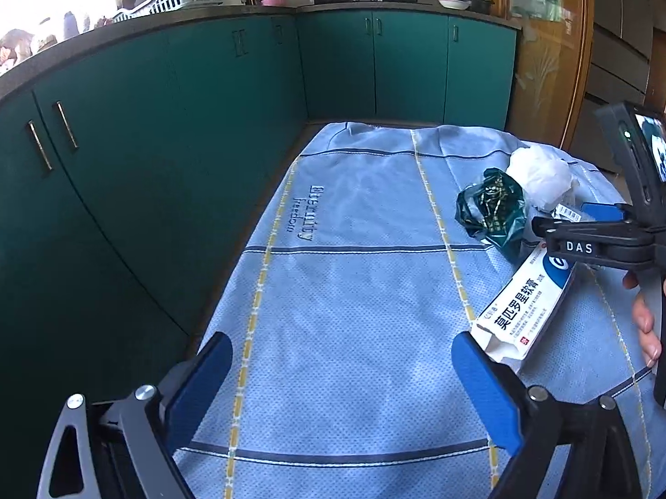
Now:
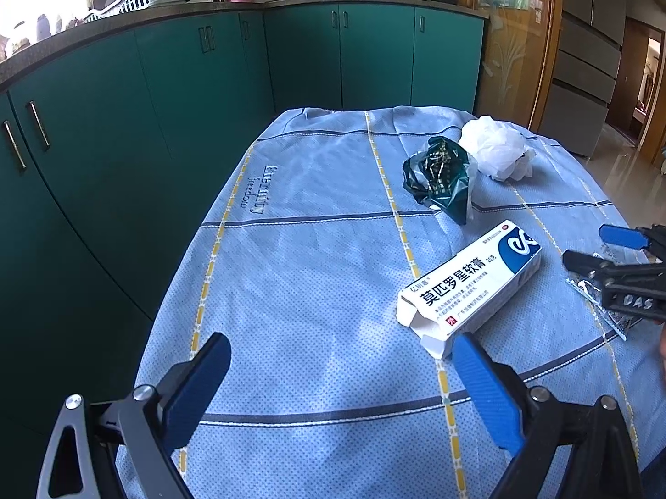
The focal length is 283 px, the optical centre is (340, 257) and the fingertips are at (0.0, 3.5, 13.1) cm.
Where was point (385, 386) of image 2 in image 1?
[438, 430]
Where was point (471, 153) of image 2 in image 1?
[524, 187]
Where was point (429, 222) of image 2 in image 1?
[481, 258]
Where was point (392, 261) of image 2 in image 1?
[446, 300]
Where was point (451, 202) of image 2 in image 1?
[507, 242]
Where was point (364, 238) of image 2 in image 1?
[418, 273]
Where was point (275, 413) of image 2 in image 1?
[328, 453]
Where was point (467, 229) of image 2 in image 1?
[516, 266]
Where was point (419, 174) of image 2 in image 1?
[473, 207]
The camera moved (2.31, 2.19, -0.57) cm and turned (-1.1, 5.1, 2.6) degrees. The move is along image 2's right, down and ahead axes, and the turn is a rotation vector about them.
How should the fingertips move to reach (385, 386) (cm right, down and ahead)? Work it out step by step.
In image 1: (438, 430)
Lens distortion: too large to triangulate
Depth by eye ~ 14.8 cm
Right of the camera ~ 2.6 cm
Down from the camera ~ 7.4 cm
From the fingertips = (right, down, depth) - fingertips = (2.6, 7.4, 14.8) - (0.0, 3.5, 13.1) = (2.6, 3.9, 1.7) cm
Between the fingers? no
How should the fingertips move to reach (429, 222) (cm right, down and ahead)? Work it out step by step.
In image 1: (481, 258)
Lens distortion: small
With the camera's turn undone = (481, 258) rotated by (1.1, -5.1, -2.6) degrees = (451, 247)
Disparity in y = 247 - 222 = 25 px
Pixels from centre = 247 - 257 = -10 px
Depth = (focal length * move down - pixels from centre * move ahead) / disparity = (283 * 2.19 - (-10) * (-0.57)) / 25 = (619.77 - 5.7) / 25 = 614.07 / 25 = 24.6 cm
Right of the camera ~ 8.1 cm
Down from the camera ~ -3.2 cm
From the fingertips = (right, down, depth) - fingertips = (8.1, -3.2, 24.6) - (0.0, 3.5, 13.1) = (8.1, -6.7, 11.5) cm
Between the fingers? no
